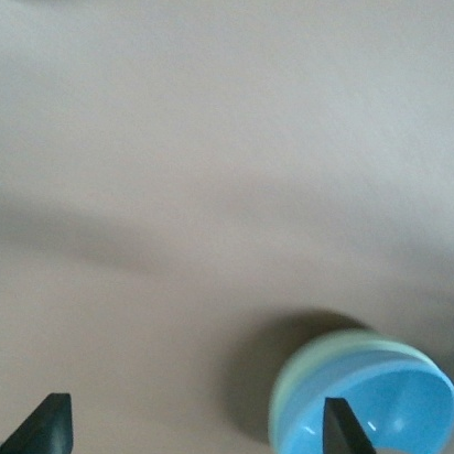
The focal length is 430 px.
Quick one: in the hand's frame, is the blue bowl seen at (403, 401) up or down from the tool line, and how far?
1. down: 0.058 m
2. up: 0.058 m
1. down: 0.058 m
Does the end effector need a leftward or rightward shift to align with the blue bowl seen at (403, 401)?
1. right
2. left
1. right
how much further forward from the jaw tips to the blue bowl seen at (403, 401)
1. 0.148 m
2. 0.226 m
1. 0.148 m
